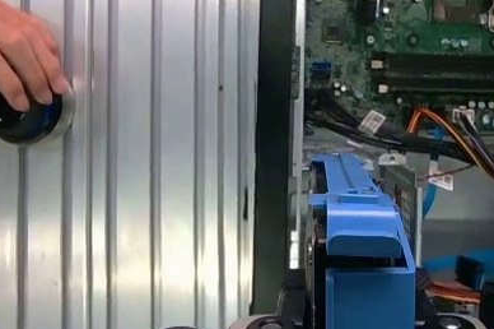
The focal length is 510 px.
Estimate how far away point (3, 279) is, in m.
0.450
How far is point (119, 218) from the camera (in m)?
0.457
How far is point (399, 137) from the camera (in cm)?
38.5
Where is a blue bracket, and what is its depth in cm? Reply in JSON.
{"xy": [368, 296], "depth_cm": 11.4}
